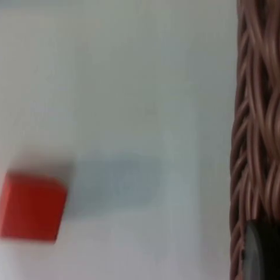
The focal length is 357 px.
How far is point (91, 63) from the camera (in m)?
0.21
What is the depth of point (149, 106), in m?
0.23
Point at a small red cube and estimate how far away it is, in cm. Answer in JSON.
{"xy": [31, 207], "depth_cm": 18.1}
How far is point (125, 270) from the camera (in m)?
0.23
